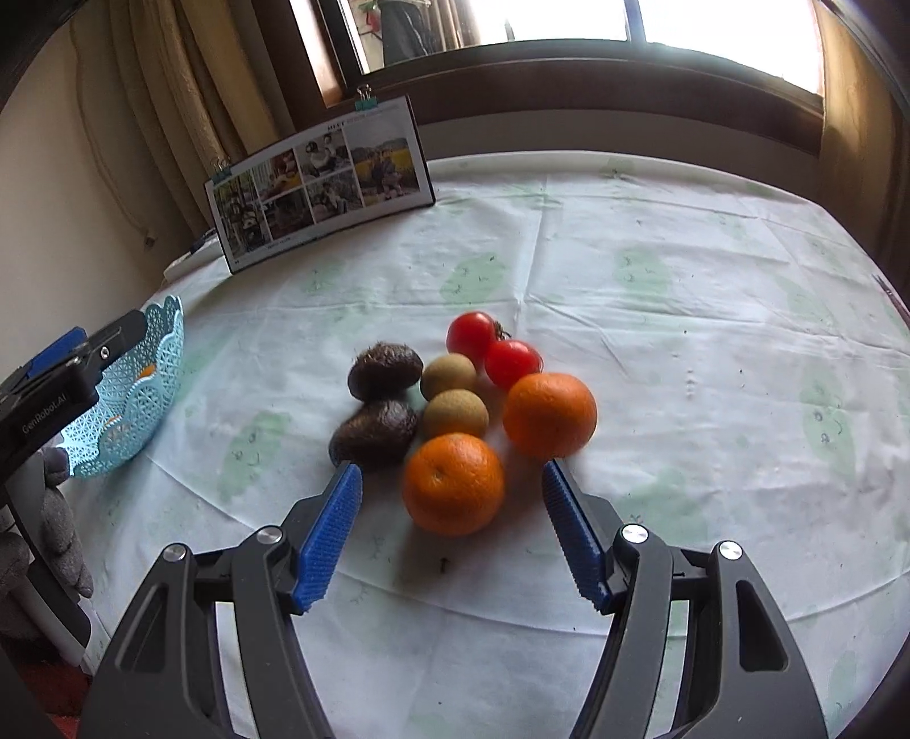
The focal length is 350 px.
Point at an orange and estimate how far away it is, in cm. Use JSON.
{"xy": [453, 493], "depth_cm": 11.4}
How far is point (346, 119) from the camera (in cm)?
31.5
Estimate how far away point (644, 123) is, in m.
0.48
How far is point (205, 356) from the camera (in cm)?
27.7
